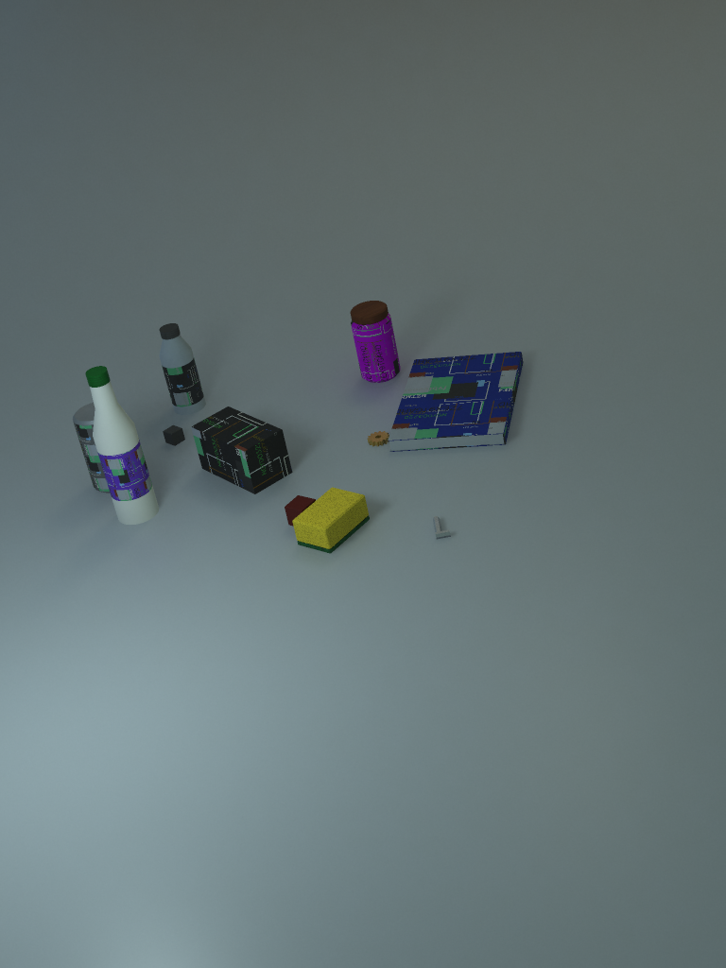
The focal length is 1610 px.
From where the picture was taken, the gear at column 378, row 439 is about 2.3 meters away.
The camera's distance to point column 169, row 386 comes out to 2.5 meters.
From the viewpoint of this photo, the book at column 458, row 402 is 2.4 meters away.
Checking the bottle at column 181, row 371 against the sponge at column 331, row 520, the farther from the camera turns out to be the bottle.
The vector from point column 164, row 853 to the bottle at column 181, row 371 has a length of 1.0 meters.
Measured from the camera, point column 690, row 267 is 2.7 meters away.
From the viewpoint of this photo, point column 164, row 853 is 1.7 meters away.
